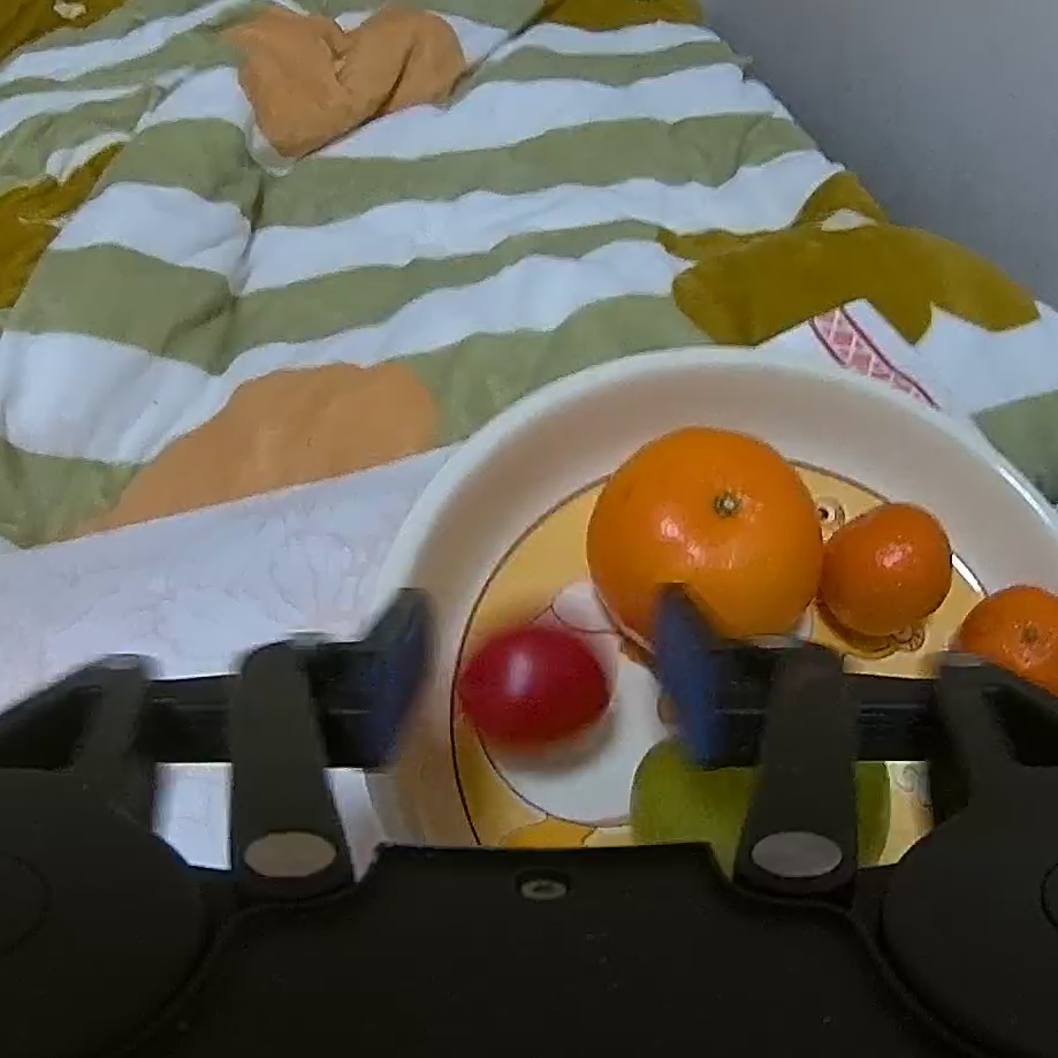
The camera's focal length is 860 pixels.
If this camera image were flipped horizontally once, which side of the red tomato at (534,683) would the green fruit at (695,798) be on: right or left? Answer in JSON.
Answer:
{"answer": "left"}
From the camera's angle, does the red tomato at (534,683) head right if it's pushed at the green fruit at (695,798)? Answer in JSON.
Answer:
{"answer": "yes"}
With x growing to the right, is centre_x minus the cream plate at (776,383)'s x less than zero? Answer in JSON.
Answer:
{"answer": "yes"}
